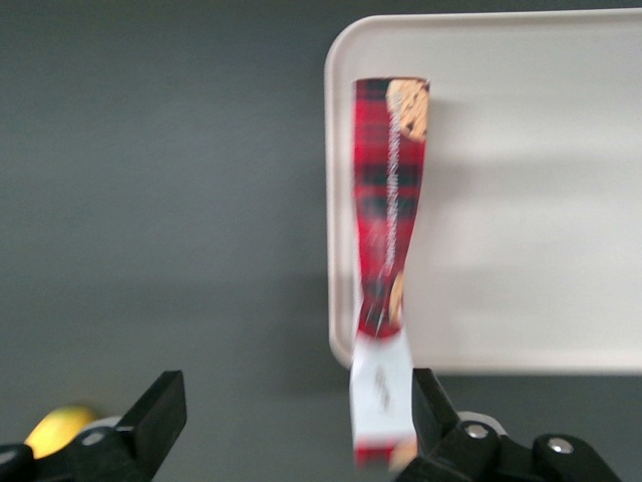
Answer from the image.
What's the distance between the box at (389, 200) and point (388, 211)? 0.006 m
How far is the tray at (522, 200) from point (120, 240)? 0.311 m
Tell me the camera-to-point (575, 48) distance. 0.266 m
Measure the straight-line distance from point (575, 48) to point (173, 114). 0.288 m
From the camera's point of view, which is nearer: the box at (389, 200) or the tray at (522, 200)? the box
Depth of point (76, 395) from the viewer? 0.343 m
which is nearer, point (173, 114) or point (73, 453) point (73, 453)
